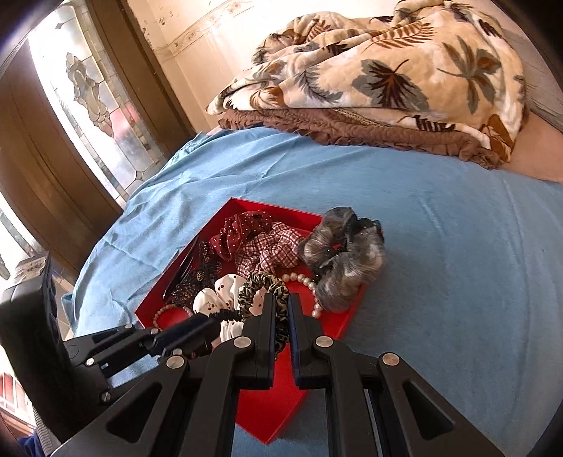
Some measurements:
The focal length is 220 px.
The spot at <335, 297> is 5.3 centimetres above the bed.
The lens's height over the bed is 21.5 centimetres.
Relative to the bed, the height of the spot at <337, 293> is 5.4 centimetres.
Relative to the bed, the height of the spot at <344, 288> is 5.4 centimetres.
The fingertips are 9.6 centimetres off the bed.
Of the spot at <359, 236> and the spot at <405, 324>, the spot at <405, 324> is lower.
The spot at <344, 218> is 6.5 centimetres above the bed.
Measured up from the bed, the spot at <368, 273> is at 6.2 centimetres.
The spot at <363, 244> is 6.5 centimetres above the bed.
